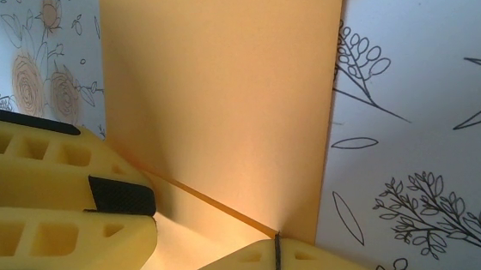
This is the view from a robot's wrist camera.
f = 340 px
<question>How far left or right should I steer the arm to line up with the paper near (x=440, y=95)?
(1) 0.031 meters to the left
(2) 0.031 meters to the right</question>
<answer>2</answer>
